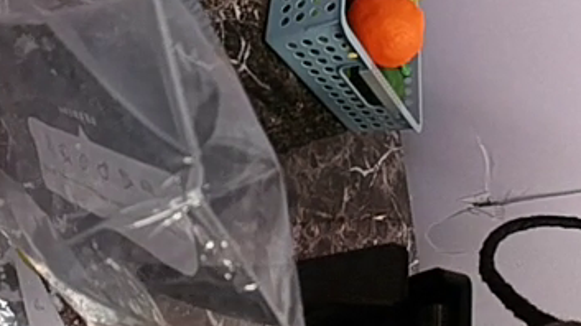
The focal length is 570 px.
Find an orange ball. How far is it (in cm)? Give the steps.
Position in the image: (387, 23)
Edges: (361, 44), (417, 5)
Size in pixels = sqrt((417 - 361)**2 + (44 - 5)**2) = 68 px
Physical size ~ 6.1 cm
Depth = focal length * physical size / size in pixels = 570 * 6.1 / 68 = 51.1 cm
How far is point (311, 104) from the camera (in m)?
0.57
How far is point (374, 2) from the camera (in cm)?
48.8
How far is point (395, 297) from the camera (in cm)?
15.7
